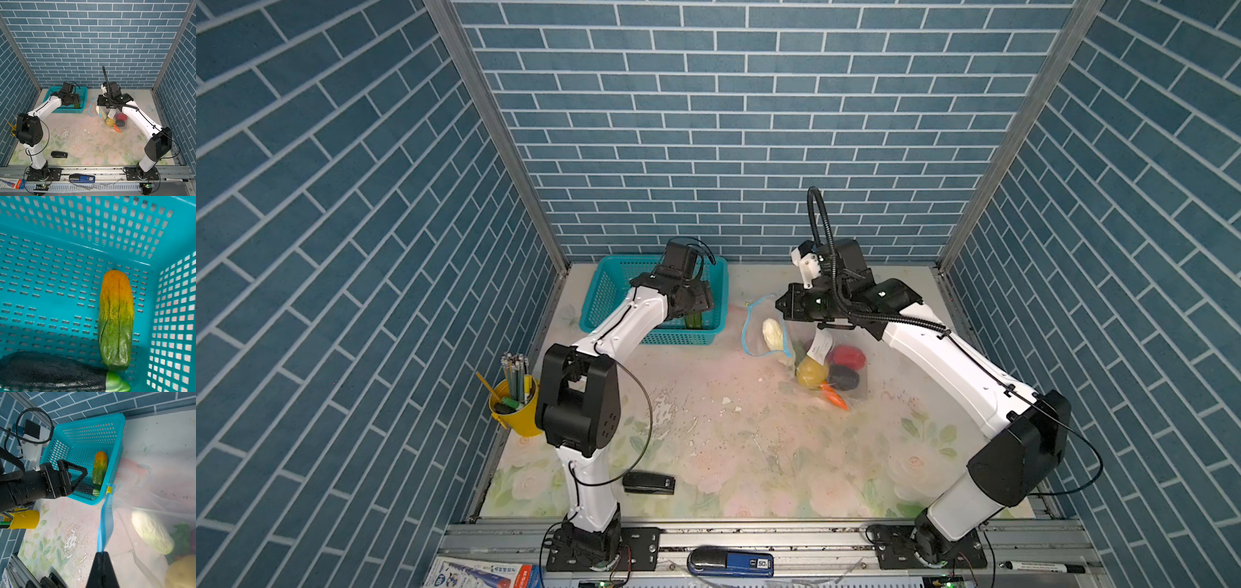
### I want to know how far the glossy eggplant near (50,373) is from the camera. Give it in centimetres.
roughly 18.4 centimeters

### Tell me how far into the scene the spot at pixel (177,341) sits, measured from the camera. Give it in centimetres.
roughly 15.5 centimeters

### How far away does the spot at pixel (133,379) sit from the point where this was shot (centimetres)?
roughly 20.5 centimeters

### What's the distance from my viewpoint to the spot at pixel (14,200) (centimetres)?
roughly 23.2 centimeters

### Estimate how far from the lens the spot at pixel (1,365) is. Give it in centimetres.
roughly 19.1 centimeters

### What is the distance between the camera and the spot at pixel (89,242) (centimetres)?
roughly 25.2 centimeters

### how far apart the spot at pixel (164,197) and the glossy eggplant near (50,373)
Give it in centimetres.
roughly 22.4 centimeters

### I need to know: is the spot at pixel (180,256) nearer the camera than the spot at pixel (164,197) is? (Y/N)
N

